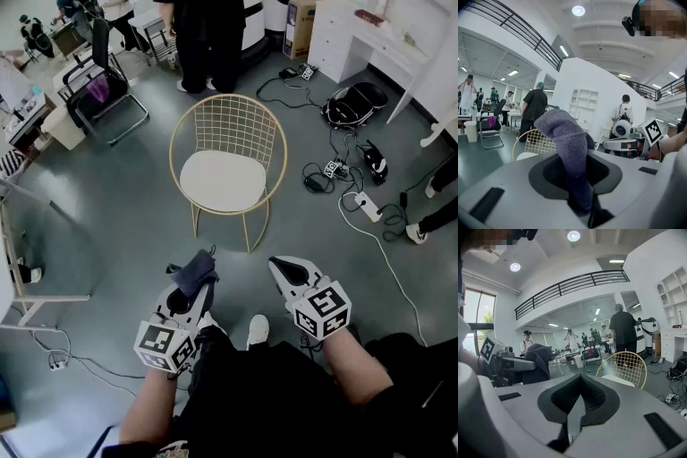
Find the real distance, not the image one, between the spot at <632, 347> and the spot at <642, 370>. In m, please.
0.56 m
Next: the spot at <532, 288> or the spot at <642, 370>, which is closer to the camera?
The spot at <642, 370>
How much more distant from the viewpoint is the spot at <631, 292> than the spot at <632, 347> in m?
0.63 m
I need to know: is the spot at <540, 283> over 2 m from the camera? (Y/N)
Y
